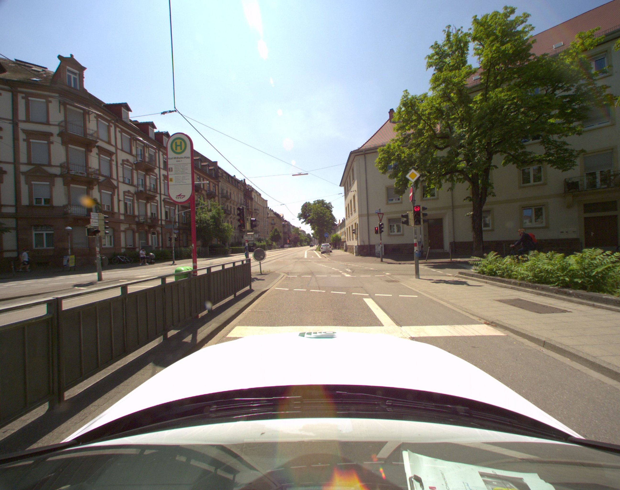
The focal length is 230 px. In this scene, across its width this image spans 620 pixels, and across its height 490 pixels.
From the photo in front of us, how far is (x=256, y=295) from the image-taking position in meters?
6.68

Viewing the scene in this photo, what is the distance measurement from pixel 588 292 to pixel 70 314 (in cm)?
1193

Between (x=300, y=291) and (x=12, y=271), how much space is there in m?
26.7

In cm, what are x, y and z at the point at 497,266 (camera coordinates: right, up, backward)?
(626, -76, -794)

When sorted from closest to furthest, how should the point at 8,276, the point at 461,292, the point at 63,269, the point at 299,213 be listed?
the point at 461,292 → the point at 8,276 → the point at 63,269 → the point at 299,213

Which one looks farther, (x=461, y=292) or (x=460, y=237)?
(x=460, y=237)

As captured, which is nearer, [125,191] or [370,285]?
[370,285]

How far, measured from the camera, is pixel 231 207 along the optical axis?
5861cm

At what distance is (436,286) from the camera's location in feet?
25.3

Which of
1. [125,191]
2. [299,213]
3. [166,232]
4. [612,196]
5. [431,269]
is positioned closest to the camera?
[431,269]

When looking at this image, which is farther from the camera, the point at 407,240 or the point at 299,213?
the point at 299,213

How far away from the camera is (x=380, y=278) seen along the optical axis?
10.1 m

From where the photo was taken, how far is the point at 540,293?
19.4 feet

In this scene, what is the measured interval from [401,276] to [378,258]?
389 inches

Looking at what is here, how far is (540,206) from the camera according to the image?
1669 cm

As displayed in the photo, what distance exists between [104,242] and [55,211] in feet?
15.0

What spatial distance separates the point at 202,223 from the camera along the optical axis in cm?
3508

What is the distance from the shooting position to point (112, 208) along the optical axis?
24740 millimetres

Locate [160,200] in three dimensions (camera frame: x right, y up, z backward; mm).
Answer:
(-21415, 5971, -32256)

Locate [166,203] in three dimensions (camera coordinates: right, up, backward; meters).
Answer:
(-21.36, 5.76, -33.51)

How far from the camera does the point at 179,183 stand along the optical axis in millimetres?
4604

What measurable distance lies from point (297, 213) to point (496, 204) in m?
47.8

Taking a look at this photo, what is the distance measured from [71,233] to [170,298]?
26.6 m
